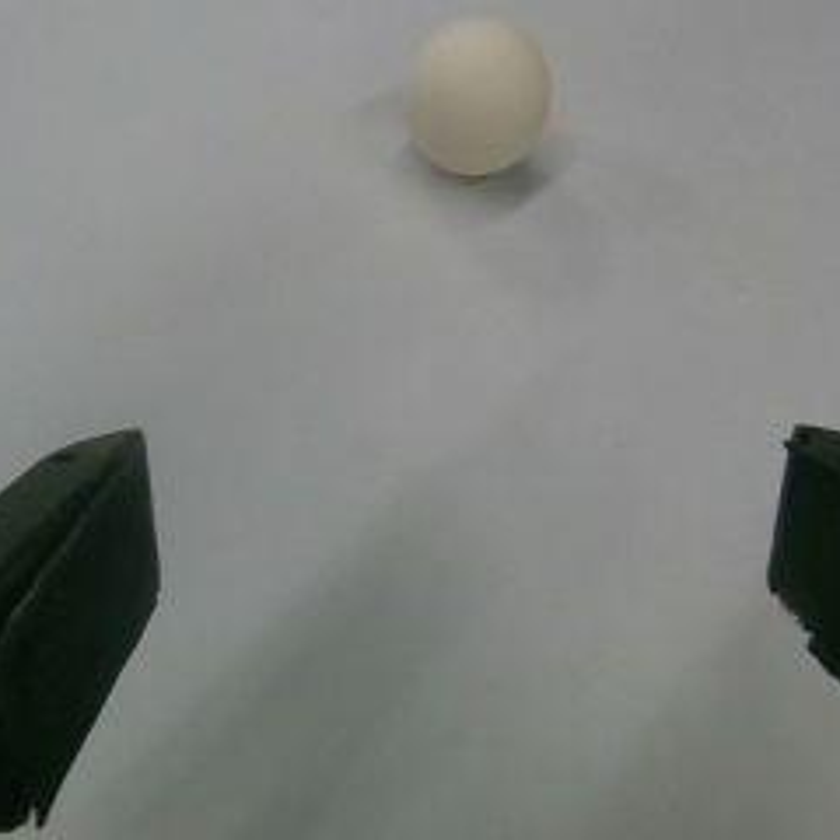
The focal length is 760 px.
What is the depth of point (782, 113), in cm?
24.4
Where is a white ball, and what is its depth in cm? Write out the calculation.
Position in the image: (477, 75)
Opposite edges: (407, 96), (547, 96)
Size in pixels = 547 - 407 = 140 px
Real size ≈ 3.6 cm
Depth = focal length × real size / size in pixels = 760 × 3.6 / 140 = 19.5 cm
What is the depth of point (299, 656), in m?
0.14
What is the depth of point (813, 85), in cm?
25.3
